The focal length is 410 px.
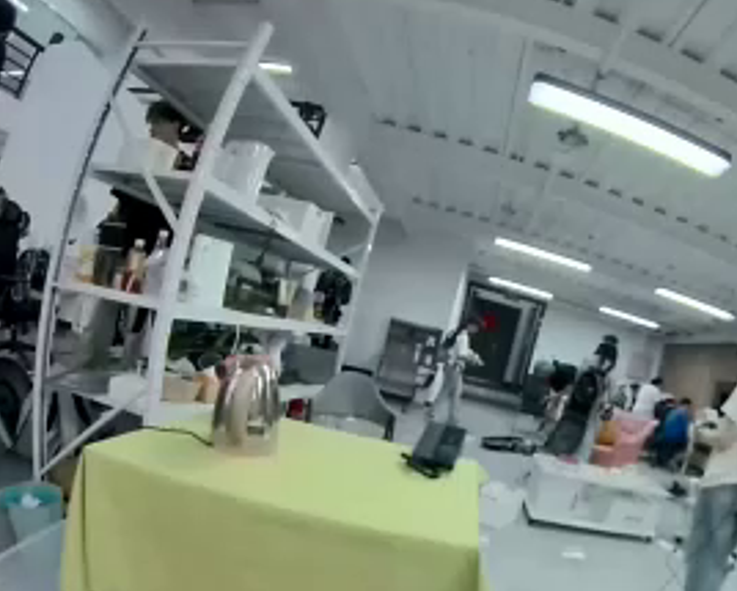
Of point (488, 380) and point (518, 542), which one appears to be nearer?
point (518, 542)

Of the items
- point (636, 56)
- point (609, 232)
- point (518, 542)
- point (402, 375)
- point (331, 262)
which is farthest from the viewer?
point (402, 375)

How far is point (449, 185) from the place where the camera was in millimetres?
5013

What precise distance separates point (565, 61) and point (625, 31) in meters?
0.632

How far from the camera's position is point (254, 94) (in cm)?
178.6

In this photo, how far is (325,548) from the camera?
0.679 meters

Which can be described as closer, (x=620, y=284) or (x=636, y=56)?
(x=636, y=56)

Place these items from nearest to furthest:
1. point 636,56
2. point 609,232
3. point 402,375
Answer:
point 636,56
point 609,232
point 402,375

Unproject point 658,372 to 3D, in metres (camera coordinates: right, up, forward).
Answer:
(3.837, -0.898, 4.636)

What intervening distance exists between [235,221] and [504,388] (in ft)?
14.511

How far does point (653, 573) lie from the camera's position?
171.8 cm

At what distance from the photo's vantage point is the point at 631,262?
477.3cm

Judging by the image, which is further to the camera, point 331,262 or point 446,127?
point 446,127

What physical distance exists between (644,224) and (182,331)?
3.763m

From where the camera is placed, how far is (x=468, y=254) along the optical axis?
6.409 metres

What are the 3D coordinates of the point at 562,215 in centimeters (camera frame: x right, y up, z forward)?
(208.8, 100.1, 448.6)

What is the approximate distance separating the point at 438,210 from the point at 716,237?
3.630 metres

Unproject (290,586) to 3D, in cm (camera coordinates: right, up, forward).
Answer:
(-18.5, -50.3, 68.3)

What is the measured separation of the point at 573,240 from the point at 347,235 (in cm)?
330.1

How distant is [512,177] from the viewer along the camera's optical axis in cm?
375.1

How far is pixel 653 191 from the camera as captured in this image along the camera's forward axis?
3121 millimetres

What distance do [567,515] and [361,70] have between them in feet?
11.941

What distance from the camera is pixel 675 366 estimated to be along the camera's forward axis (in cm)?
451.3
